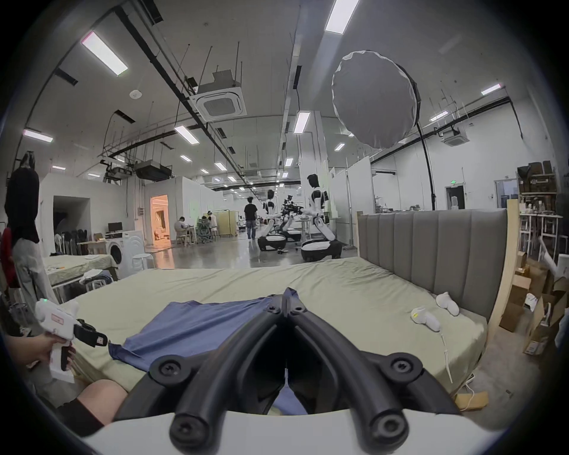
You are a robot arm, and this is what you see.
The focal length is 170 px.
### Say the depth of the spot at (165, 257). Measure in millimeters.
It's 4282 mm away.

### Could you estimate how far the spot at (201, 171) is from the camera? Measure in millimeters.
It's 8127 mm away.

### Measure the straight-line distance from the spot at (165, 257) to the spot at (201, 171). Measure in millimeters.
Best guess: 5569 mm.

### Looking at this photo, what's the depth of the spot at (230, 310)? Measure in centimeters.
The depth is 62.4 cm.

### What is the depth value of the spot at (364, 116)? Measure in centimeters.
Close to 109.0 cm.

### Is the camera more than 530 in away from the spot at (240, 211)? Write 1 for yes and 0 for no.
0

